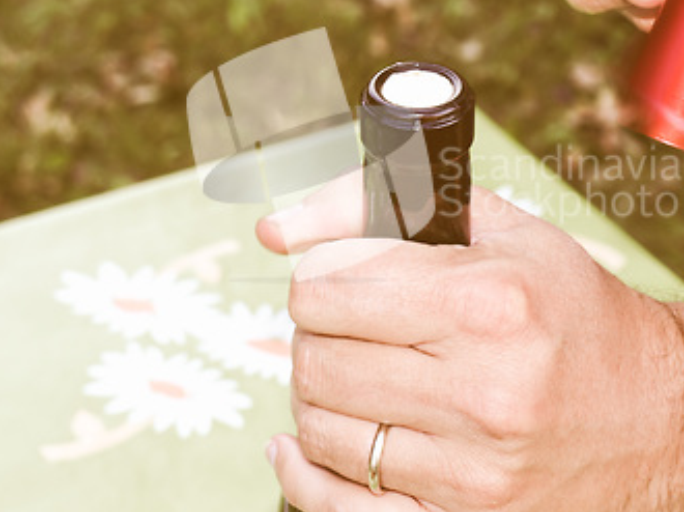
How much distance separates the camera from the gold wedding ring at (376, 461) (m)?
0.438

